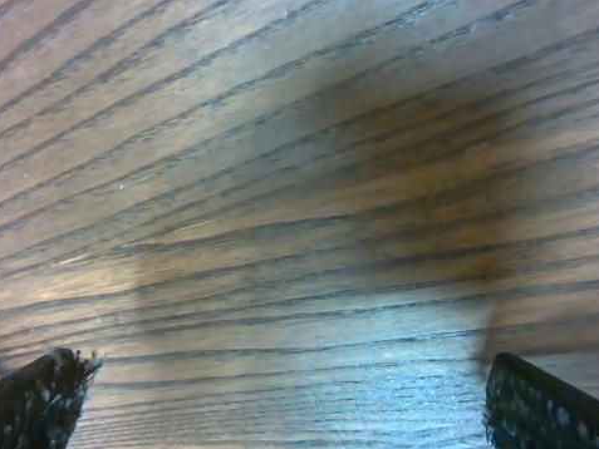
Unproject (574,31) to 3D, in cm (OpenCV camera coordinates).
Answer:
(5.3, -3.7, 7.9)

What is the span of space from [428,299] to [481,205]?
1.03 inches

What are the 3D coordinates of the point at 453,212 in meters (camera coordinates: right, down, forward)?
(0.035, -0.003, 0.094)

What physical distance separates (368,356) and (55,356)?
7.5cm

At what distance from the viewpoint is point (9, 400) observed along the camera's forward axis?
0.068m

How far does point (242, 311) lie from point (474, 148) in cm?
7.2

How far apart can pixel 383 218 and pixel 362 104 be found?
1.06 inches

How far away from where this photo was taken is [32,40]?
3.97 inches

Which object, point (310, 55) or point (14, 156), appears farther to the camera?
point (14, 156)

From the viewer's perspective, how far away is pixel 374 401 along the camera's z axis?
11.4 cm

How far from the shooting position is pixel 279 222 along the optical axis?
0.338ft

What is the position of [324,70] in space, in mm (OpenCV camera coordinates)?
(6, -34, 90)

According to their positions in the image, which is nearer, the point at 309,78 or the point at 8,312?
the point at 309,78

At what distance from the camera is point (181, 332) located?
120mm

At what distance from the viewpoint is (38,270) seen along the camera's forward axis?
0.406 feet

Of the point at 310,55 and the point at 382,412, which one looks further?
the point at 382,412

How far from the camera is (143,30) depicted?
9.5cm

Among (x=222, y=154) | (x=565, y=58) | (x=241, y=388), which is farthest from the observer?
(x=241, y=388)

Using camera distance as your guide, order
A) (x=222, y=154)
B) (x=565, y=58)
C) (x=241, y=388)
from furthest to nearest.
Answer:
1. (x=241, y=388)
2. (x=222, y=154)
3. (x=565, y=58)

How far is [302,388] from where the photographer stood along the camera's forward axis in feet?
0.386

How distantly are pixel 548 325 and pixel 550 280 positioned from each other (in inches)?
0.47

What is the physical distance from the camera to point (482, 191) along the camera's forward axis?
91 millimetres

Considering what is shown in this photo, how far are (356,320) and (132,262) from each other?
65mm
